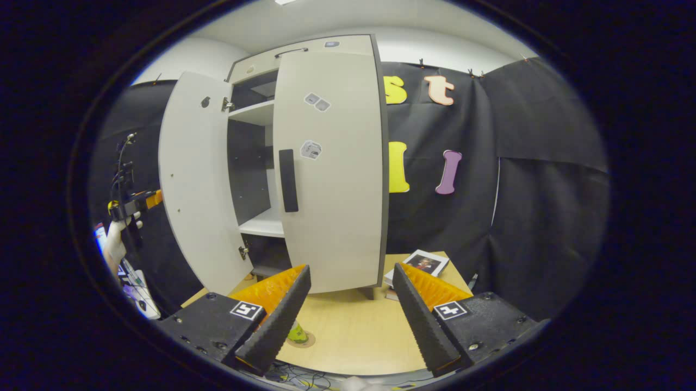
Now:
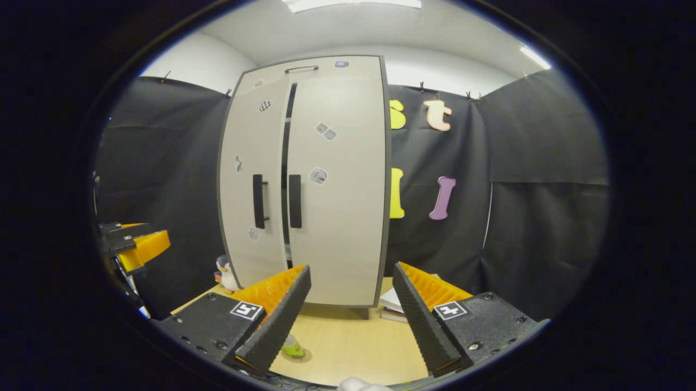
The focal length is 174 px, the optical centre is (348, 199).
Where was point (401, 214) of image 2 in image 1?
[406, 188]
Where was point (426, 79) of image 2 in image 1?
[426, 56]
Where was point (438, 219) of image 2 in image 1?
[445, 193]
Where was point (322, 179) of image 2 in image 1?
[315, 153]
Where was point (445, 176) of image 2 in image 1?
[450, 150]
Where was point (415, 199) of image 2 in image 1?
[420, 173]
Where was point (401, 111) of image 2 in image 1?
[401, 86]
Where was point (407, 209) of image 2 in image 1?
[412, 183]
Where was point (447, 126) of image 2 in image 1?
[450, 100]
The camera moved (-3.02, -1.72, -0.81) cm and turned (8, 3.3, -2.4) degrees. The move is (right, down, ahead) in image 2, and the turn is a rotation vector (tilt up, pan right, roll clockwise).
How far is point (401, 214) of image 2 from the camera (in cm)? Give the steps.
Same point in image 1: (406, 188)
Lens distortion: small
Corrected for the turn = (406, 188) rotated by (-8, -3.3, 2.4) degrees = (395, 215)
Disparity in x = 395 - 401 = -6 px, too small to triangulate
Estimated depth ≈ 99.3 cm
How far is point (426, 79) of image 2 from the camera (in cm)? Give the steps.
Same point in image 1: (426, 56)
Lens distortion: too large to triangulate
Estimated depth ≈ 86.5 cm
